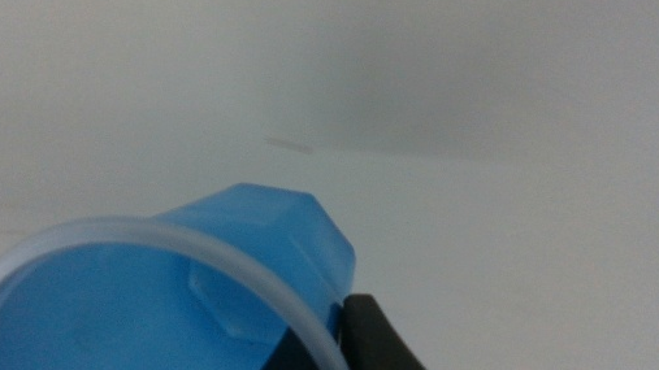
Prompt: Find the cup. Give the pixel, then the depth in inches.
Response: (159, 312), 6.4 inches

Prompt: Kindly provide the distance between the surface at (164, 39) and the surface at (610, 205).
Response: approx. 6.4 inches

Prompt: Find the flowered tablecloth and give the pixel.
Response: No flowered tablecloth in view, so I can't say.

